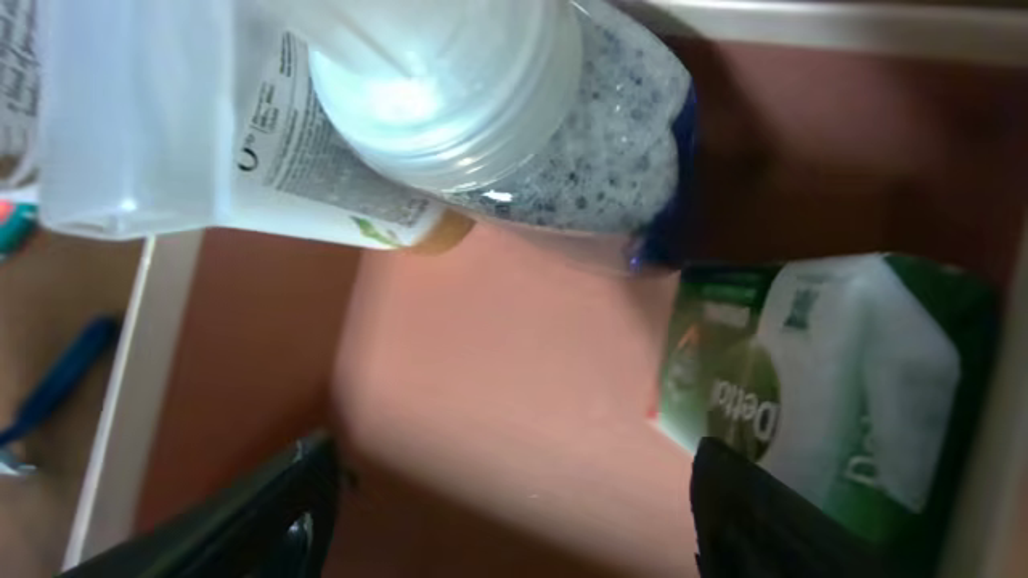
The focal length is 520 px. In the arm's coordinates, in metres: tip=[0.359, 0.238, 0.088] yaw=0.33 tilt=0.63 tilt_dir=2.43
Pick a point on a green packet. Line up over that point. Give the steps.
Green packet: at (829, 352)
Where the gripper would land: (605, 410)
Offset right in the image ≈ 0.055 m
Offset up in the image ≈ 0.024 m
Image right, in the arm's axes = (cos(yaw), sin(yaw)) = (cos(0.33), sin(0.33)) = (0.946, 0.324)
Image up, in the arm's axes = (-sin(yaw), cos(yaw)) = (-0.324, 0.946)
Move = offset right × image right + offset up × image up = 0.055 × (0.946, 0.324) + 0.024 × (-0.324, 0.946) = (0.044, 0.041) m
Goal = tip + move = (0.359, 0.238) + (0.044, 0.041) = (0.403, 0.279) m
Length of the move = √(0.044² + 0.041²) = 0.060 m
Lined up to begin with (within 0.02 m)? 0.060 ≥ 0.02, so no
